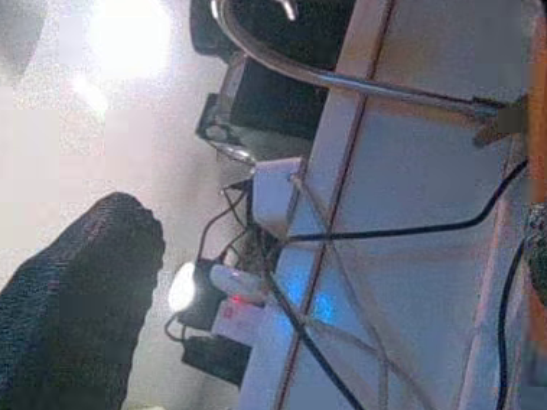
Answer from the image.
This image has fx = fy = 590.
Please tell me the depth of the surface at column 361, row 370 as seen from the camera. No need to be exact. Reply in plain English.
From where the picture was taken, the surface at column 361, row 370 is about 56 centimetres away.
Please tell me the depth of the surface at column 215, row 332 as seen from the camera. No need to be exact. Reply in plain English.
From where the picture was taken, the surface at column 215, row 332 is about 66 centimetres away.
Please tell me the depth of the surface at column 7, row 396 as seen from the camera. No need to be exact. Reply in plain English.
From where the picture was taken, the surface at column 7, row 396 is about 6 centimetres away.
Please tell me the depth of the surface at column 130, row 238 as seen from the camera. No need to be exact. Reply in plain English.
From where the picture was taken, the surface at column 130, row 238 is about 9 centimetres away.
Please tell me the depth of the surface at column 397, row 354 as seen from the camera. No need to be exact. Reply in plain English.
From where the picture was taken, the surface at column 397, row 354 is about 56 centimetres away.
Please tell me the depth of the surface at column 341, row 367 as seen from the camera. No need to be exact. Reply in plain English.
From where the picture was taken, the surface at column 341, row 367 is about 56 centimetres away.
